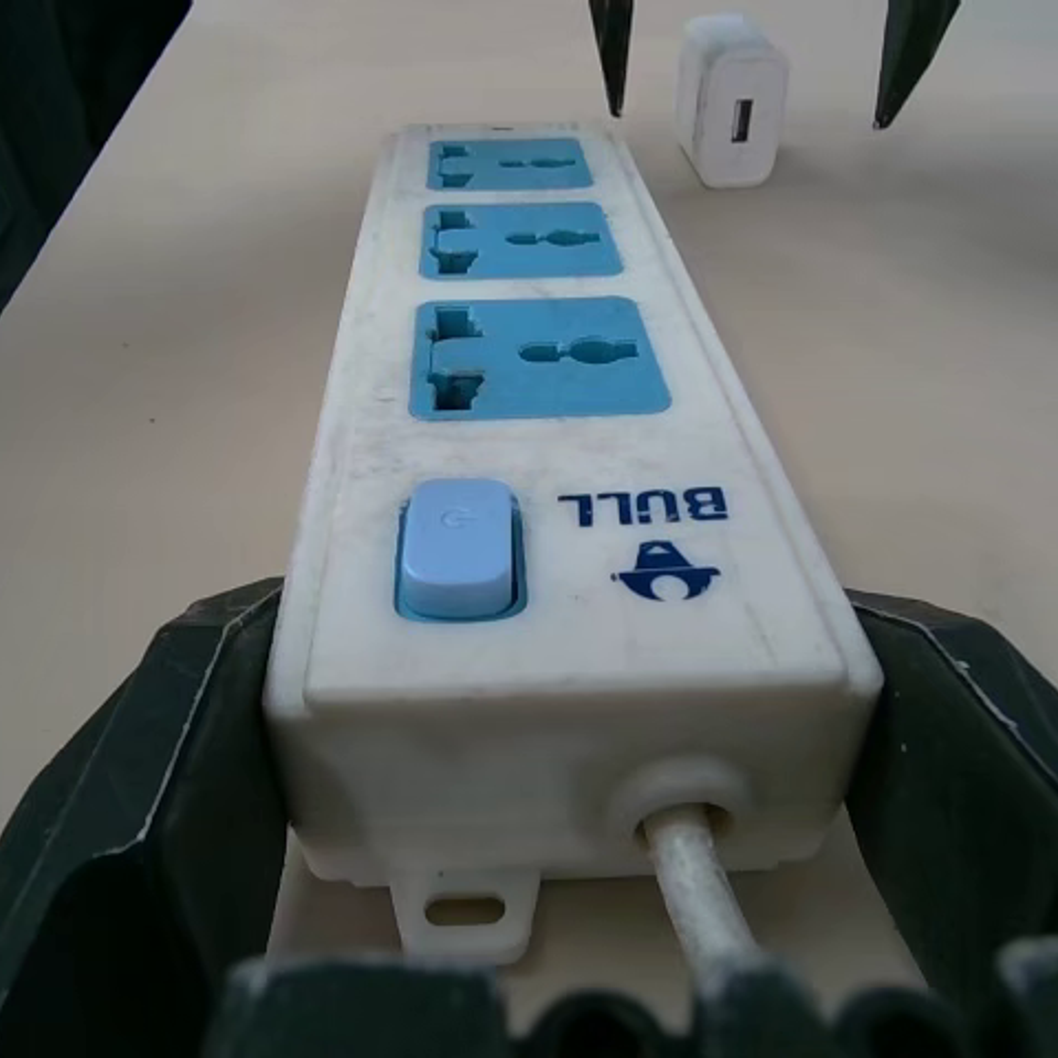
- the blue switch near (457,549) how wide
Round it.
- Roughly 1 cm.
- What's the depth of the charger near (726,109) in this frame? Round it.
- Roughly 22 cm.
